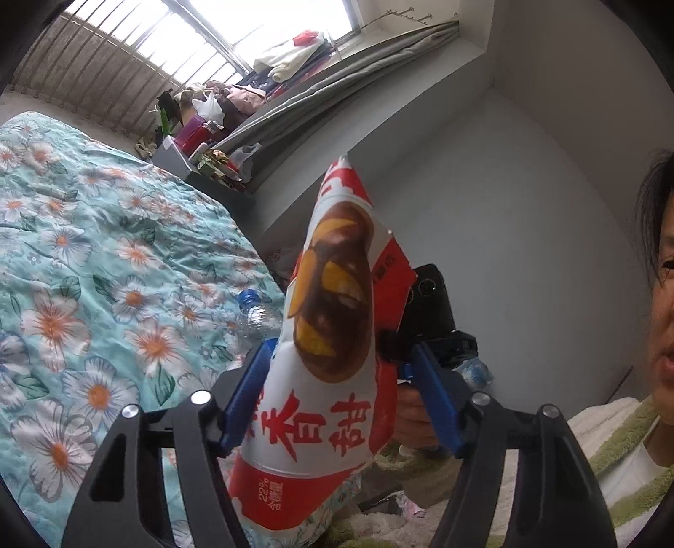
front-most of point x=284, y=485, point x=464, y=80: point x=284, y=485
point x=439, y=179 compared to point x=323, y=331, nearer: point x=323, y=331
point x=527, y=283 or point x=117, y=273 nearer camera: point x=117, y=273
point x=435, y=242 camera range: 6 ft
